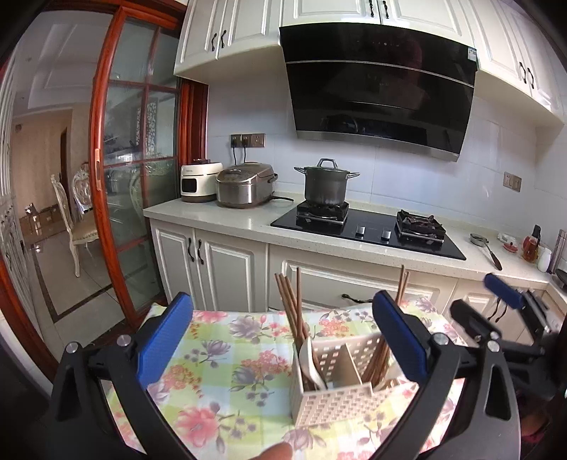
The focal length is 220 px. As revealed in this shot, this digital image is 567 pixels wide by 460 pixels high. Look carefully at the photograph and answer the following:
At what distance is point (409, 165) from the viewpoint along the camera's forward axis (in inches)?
40.54

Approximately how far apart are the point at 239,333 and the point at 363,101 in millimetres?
1049

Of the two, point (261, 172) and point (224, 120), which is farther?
point (224, 120)

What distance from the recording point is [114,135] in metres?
0.88

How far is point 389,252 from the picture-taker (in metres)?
0.67

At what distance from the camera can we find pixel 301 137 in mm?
1128

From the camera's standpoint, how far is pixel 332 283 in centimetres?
78.5

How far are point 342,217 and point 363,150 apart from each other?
0.49 m

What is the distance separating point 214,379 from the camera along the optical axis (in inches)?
12.90

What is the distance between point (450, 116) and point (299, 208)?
2.903ft

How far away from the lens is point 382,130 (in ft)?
3.01

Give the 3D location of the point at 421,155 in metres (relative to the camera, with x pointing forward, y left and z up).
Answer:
(0.981, -0.769, 0.427)

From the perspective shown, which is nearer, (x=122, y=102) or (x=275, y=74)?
(x=122, y=102)

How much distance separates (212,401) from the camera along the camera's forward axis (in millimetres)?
281

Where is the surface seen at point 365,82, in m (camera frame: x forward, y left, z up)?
(0.767, -0.375, 0.682)

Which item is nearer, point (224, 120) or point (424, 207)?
point (424, 207)

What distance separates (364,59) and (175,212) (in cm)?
116.4

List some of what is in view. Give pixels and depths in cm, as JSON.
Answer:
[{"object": "white spoon", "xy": [306, 361], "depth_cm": 22.8}, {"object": "floral tablecloth", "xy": [227, 357], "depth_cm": 38.2}, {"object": "pot", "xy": [326, 184], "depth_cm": 89.4}, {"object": "beige perforated utensil caddy", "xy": [337, 389], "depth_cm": 19.5}, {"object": "kitchen counter", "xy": [248, 226], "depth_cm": 85.4}, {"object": "black gas hob", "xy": [369, 230], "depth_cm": 84.7}]
